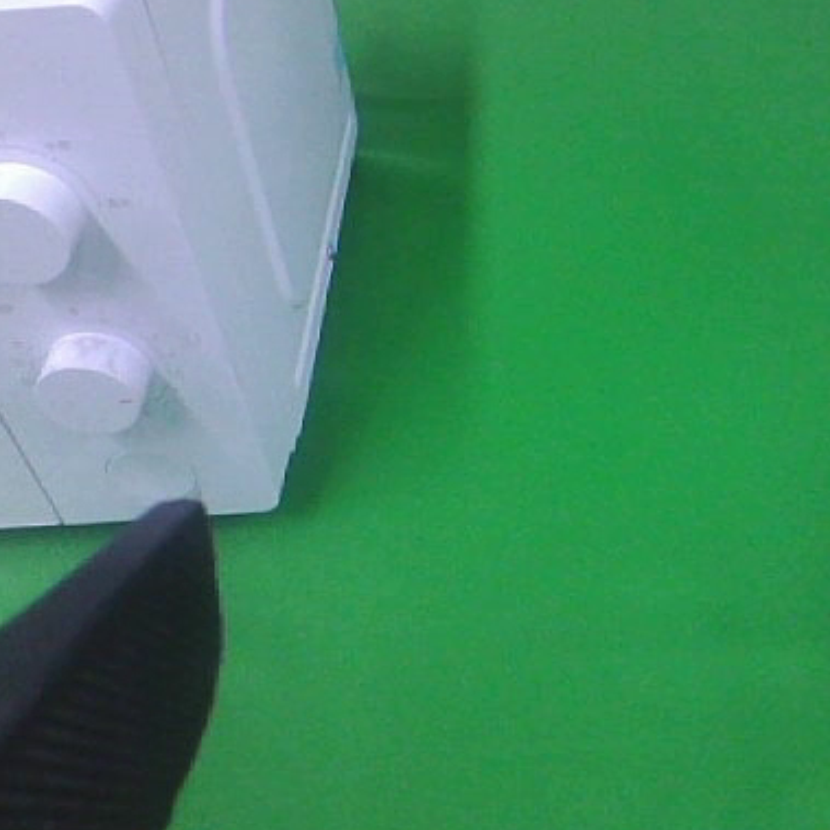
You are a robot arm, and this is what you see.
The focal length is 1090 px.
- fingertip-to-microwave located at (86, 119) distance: 25.6 centimetres.
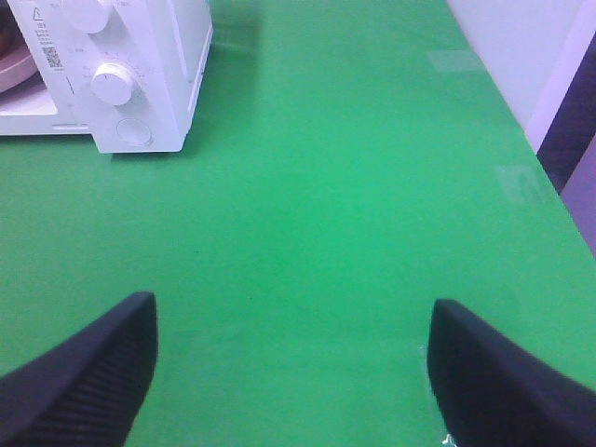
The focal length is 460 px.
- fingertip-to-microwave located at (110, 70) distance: 38.6 centimetres.
